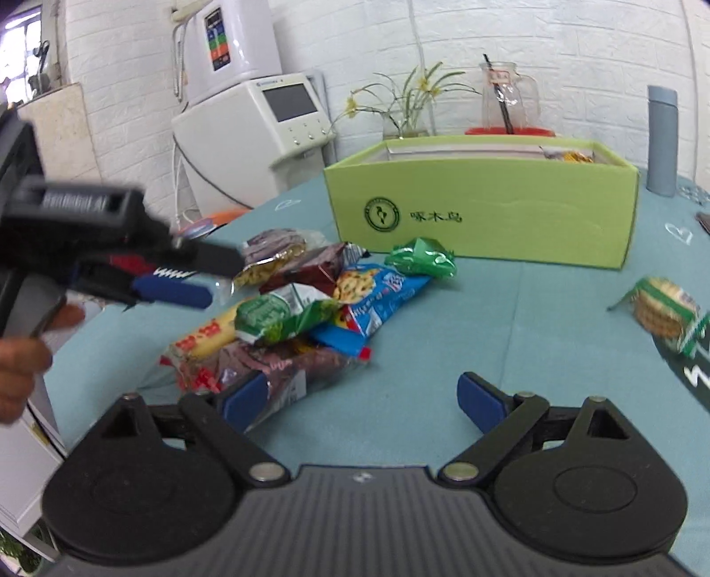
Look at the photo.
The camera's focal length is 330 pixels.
Input: Which of the spot at pixel 559,167 and the spot at pixel 203,178 is at the greater distance from the camera?
Output: spot at pixel 203,178
Input: Do you think the spot at pixel 562,531 or the green box at 484,214 is closer to the camera?
Output: spot at pixel 562,531
Input: what depth is the spot at pixel 463,430 at
In inches, please. Round it. Number only.
Output: 6
Input: I'm trying to figure out if the spot at pixel 503,291 or the spot at pixel 551,71 is closer to the camera. Which?
Output: spot at pixel 503,291
Input: Is it more than 10 inches from the camera to the spot at pixel 378,393?
Output: No.
